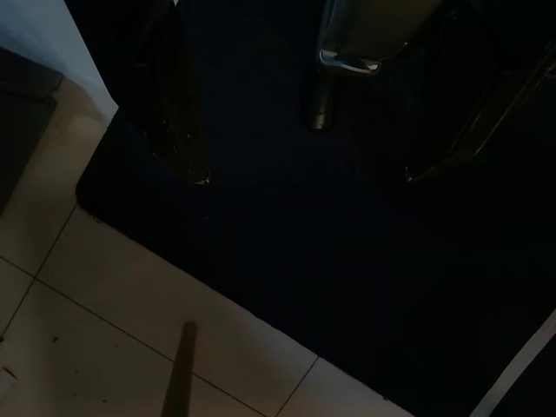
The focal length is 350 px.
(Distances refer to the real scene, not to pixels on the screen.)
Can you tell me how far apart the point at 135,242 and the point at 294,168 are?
1.135 ft

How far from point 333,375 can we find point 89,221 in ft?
1.917

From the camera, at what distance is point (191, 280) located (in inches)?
27.05

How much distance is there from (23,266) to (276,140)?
58.3cm

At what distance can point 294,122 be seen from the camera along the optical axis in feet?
2.084

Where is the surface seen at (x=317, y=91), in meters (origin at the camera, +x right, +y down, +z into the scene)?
(0.071, -0.223, 0.622)

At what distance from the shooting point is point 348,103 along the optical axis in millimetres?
626

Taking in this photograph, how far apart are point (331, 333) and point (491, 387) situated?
0.347 metres

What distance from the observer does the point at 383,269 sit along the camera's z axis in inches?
26.29

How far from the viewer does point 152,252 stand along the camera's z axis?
0.685 metres

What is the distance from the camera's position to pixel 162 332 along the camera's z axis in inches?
27.72

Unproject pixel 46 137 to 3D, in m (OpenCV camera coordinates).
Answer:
(-0.456, -0.153, 0.673)

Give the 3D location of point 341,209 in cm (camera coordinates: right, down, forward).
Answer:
(12.1, -1.0, 65.6)

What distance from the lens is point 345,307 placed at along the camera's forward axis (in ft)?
2.234

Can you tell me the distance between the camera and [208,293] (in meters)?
0.689

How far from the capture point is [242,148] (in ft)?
2.127

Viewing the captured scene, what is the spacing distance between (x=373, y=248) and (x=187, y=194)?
1.229ft

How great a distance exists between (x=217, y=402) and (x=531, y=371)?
0.641 meters
